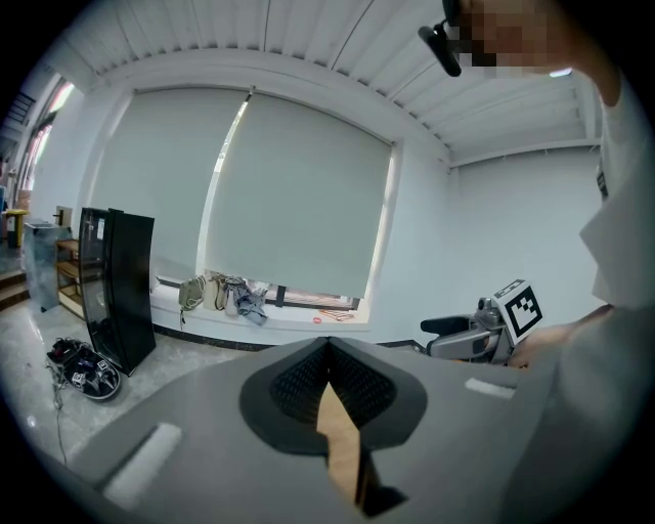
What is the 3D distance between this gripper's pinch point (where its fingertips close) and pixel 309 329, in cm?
144.6

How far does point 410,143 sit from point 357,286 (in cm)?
190.0

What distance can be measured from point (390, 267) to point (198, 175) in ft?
7.100

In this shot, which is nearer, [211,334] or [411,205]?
[211,334]

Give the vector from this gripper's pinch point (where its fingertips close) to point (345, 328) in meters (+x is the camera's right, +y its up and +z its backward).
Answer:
(0.191, -0.647, -1.428)

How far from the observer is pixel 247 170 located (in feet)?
4.043

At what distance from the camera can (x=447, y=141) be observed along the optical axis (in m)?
1.516

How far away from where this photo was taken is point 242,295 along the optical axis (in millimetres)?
1134

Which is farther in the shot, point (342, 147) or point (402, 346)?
point (402, 346)

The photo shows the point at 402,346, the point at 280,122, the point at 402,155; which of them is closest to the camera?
the point at 280,122

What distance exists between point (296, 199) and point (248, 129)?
893mm

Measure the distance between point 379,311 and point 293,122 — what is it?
2.258 metres

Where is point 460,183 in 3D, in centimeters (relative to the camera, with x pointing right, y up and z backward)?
(196.0, 114.2, -170.7)

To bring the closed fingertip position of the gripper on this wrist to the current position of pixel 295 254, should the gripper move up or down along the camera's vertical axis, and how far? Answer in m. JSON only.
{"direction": "up", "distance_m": 0.121}

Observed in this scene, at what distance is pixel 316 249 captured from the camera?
60.59 inches

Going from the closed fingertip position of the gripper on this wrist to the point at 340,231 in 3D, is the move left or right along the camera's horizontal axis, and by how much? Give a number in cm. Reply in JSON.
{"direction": "right", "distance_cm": 13.7}

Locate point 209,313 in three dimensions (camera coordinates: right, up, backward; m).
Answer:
(-0.998, -0.448, -1.099)

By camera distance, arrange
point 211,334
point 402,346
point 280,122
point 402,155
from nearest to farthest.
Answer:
point 211,334 → point 280,122 → point 402,155 → point 402,346

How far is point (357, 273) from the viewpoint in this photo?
1.717m

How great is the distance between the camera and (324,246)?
5.111 feet

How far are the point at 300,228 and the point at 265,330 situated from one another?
100.3 centimetres

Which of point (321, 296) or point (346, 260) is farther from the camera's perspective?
point (321, 296)

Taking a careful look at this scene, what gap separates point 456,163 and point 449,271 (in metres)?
1.606

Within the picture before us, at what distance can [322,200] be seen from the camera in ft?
4.866

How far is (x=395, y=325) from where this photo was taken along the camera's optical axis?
178.3cm

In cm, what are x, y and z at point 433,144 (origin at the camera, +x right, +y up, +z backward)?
(141.3, 154.2, -150.9)

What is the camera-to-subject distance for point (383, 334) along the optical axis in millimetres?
1738
